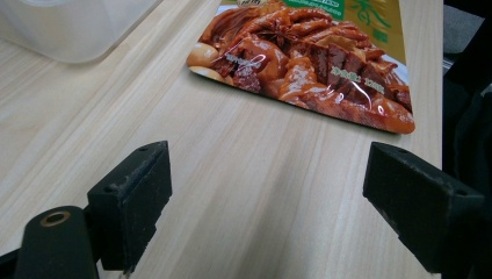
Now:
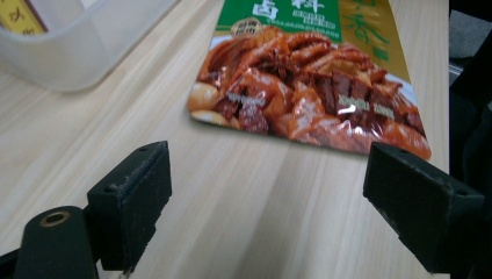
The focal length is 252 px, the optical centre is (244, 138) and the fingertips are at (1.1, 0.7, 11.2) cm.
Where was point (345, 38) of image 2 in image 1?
[346, 17]
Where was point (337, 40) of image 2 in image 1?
[338, 17]
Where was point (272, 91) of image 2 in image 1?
[268, 56]
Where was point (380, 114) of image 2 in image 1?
[370, 87]
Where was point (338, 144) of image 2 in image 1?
[325, 110]
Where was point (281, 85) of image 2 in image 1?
[278, 52]
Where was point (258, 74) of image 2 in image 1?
[257, 40]
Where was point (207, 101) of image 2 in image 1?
[206, 59]
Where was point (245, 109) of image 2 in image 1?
[240, 70]
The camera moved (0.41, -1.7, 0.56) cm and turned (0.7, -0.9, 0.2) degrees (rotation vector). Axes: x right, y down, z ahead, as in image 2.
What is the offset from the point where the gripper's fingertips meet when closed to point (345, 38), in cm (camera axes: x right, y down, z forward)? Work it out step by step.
Match in image 1: (346, 17)
Lens distortion: small
Without the rotation = (346, 17) rotated by (-0.7, 0.9, -0.2) degrees = (350, 20)
Shift in y = 20 - 38 = -18 px
Pixels from centre = 20 - 138 = -118 px
Depth = (focal length · move down - pixels from centre · move ahead) / shift = (252 · (-1.7) - (-118) · 0.56) / (-18) = (-428.4 - (-66.08)) / (-18) = -362.32 / (-18) = 20.1 cm
Right of the camera = (x - centre x) · depth / focal length = (345 - 244) · 20.1 / 252 = 8.1 cm
Down from the camera = (y - centre y) · depth / focal length = (38 - 138) · 20.1 / 252 = -8.0 cm
Offset = (right, down, depth) - fingertips = (8.1, -8.0, 20.1) - (1.1, 0.7, 11.2) = (7.0, -8.7, 8.9) cm
Is that point where the fingertips would close? no
